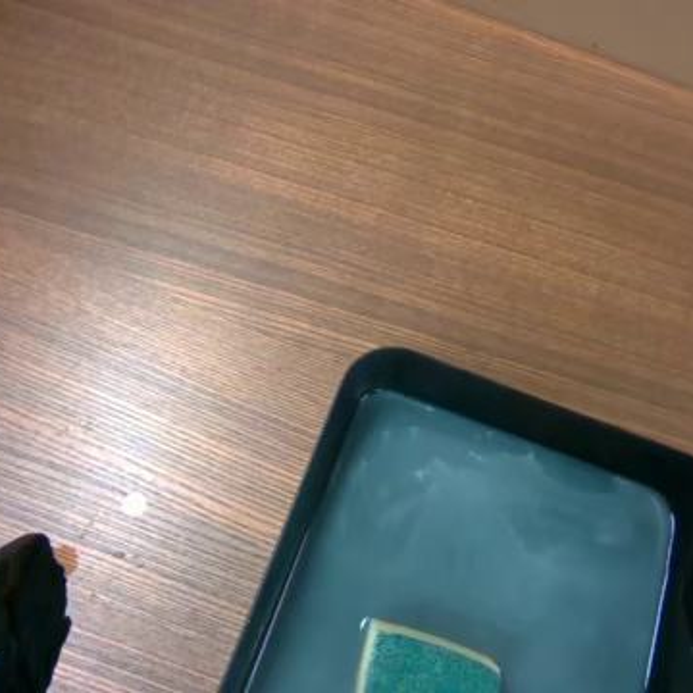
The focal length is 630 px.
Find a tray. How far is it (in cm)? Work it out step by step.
Location: (495, 526)
Edges: (291, 511), (680, 657)
Span in the image = sqrt((680 - 291)^2 + (657 - 511)^2) = 415 px
Actual span ≈ 18.6 cm
Depth = focal length * actual span / span in the image = 630 * 18.6 / 415 = 28.2 cm
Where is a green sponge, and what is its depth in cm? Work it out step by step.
Location: (414, 663)
Edges: (362, 656), (482, 656)
Span in the image = 482 - 362 = 120 px
Actual span ≈ 4.9 cm
Depth = focal length * actual span / span in the image = 630 * 4.9 / 120 = 25.7 cm
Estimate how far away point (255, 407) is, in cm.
31.7
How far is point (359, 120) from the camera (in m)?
0.393
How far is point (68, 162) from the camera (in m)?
0.363
